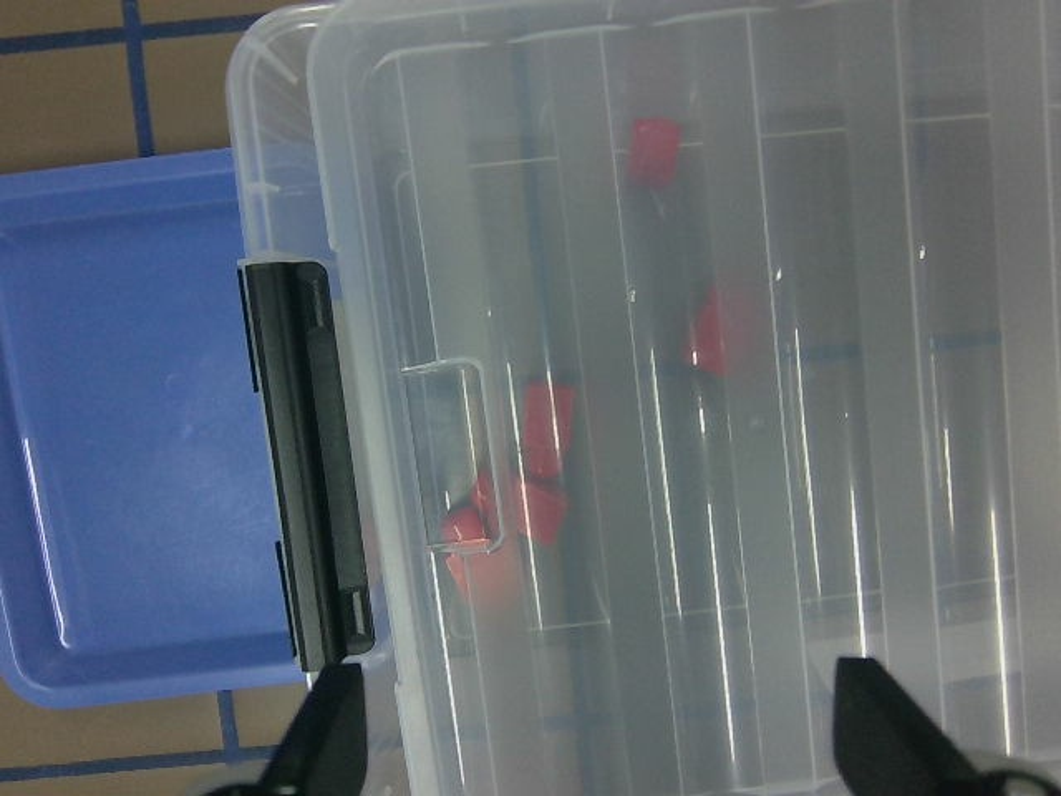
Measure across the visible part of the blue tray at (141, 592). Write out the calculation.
Physical span ≈ 32.9 cm
Edge pixels: (88, 166), (153, 698)
Span in the image = √((153 − 88)² + (698 − 166)²) = 536 px
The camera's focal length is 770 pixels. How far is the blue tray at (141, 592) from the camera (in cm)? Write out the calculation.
Depth = focal length × physical span ÷ span in the image = 770 × 32.9 ÷ 536 = 47.3 cm
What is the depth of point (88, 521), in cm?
49.7
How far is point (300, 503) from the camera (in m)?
0.324
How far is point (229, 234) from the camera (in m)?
0.480
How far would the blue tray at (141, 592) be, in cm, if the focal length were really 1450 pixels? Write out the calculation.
Depth = focal length × physical span ÷ span in the image = 1450 × 32.9 ÷ 536 = 89.0 cm
